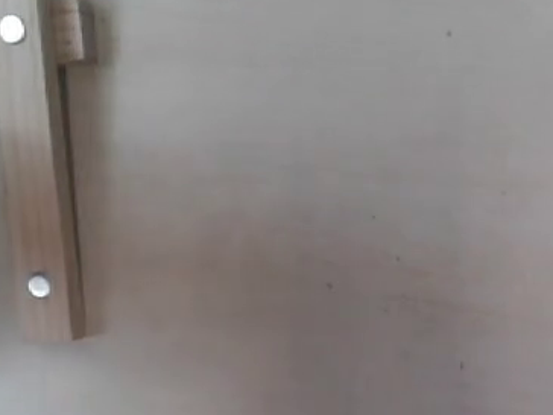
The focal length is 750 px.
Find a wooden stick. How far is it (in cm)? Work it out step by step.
Location: (25, 64)
Opposite edges: (4, 161), (66, 154)
Apparent span = √((66 - 4)² + (161 - 154)²) = 62 px
True span ≈ 1.9 cm
Depth = focal length × true span / apparent span = 750 × 1.9 / 62 = 23.0 cm
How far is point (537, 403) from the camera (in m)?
0.21
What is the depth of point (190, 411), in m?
0.24
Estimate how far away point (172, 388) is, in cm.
23.7
